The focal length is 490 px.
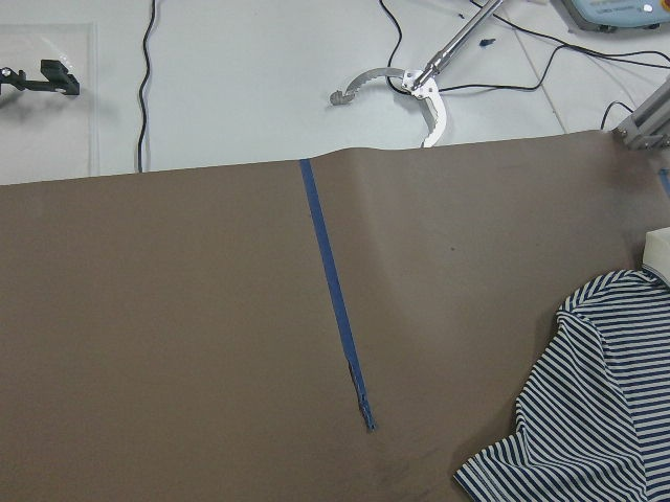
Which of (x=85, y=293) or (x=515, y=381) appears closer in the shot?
(x=85, y=293)

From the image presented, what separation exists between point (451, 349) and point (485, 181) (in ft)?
0.606

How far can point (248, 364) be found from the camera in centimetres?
38.6

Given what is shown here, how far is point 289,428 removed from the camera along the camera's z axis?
371 millimetres

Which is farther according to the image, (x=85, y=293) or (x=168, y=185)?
(x=168, y=185)

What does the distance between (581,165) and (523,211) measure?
0.332 ft

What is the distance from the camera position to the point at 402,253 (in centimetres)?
45.0

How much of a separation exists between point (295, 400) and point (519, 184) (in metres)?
0.316

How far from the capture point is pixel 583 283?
0.471 m

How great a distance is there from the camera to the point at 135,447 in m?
0.349

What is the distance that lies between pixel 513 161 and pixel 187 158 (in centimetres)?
36.7

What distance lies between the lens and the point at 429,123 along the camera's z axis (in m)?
0.659

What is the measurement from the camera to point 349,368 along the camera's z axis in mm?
398

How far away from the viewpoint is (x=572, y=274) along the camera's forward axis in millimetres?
473

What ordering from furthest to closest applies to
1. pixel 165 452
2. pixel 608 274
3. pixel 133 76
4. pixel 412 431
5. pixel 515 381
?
pixel 133 76
pixel 608 274
pixel 515 381
pixel 412 431
pixel 165 452

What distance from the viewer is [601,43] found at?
79.5 cm

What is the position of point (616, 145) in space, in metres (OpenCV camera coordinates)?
(0.318, -0.123, 0.551)

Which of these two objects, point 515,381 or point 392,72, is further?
point 392,72

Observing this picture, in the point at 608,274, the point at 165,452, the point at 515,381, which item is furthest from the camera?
the point at 608,274

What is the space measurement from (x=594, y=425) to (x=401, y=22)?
60.4cm

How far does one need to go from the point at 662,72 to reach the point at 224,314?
0.812 metres

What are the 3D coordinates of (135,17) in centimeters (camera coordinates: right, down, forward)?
(-26.7, -31.7, 64.9)

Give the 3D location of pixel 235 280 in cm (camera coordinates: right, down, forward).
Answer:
(-8.5, 2.3, 41.3)
